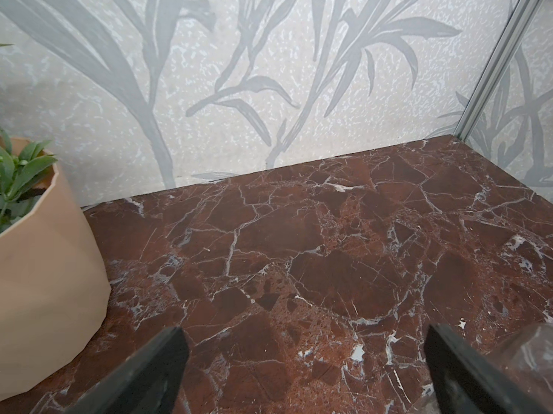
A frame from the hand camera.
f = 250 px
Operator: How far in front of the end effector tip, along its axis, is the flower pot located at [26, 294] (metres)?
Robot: approximately 0.086 m
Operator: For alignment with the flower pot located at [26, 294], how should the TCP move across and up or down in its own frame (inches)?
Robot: 8.8 in left, 2.8 in down
